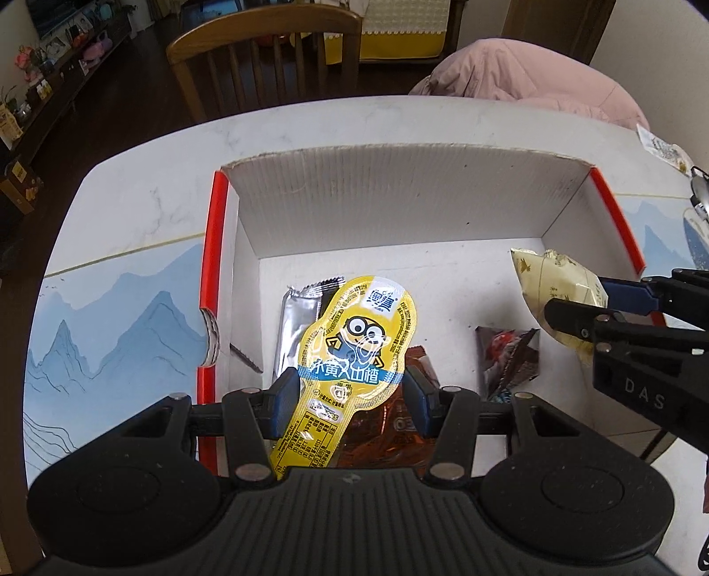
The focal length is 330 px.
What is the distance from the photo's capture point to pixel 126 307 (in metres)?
0.257

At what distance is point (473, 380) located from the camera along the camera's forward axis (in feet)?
0.773

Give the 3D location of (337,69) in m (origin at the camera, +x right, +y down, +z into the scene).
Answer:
(-0.074, -1.254, 1.531)

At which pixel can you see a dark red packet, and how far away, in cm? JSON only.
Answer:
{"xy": [510, 359], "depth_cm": 19.8}

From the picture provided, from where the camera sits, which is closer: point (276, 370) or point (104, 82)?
point (276, 370)

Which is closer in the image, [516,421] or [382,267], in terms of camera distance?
[516,421]

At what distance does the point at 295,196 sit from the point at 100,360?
9.08 inches

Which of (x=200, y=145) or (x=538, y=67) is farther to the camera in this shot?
(x=538, y=67)

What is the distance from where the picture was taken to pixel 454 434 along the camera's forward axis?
7.6 centimetres

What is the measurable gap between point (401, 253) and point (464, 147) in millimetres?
111

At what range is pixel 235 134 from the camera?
349mm

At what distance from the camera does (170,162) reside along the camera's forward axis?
1.092 ft

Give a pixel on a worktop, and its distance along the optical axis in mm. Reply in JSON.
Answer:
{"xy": [133, 222], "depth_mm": 297}

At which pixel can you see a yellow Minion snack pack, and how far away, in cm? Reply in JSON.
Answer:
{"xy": [355, 355], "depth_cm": 15.5}

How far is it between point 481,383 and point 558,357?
0.080 metres

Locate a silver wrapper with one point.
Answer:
[298, 328]

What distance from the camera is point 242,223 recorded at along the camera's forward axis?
228mm

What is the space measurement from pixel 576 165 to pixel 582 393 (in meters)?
0.190

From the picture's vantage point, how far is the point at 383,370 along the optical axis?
0.152 m

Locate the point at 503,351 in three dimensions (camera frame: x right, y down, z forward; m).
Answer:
(0.104, 0.038, 0.207)

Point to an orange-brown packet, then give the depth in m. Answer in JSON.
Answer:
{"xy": [399, 430], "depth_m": 0.167}

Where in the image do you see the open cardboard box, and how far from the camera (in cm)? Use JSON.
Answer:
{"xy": [399, 195], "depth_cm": 22.7}

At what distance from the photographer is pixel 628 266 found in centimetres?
17.3
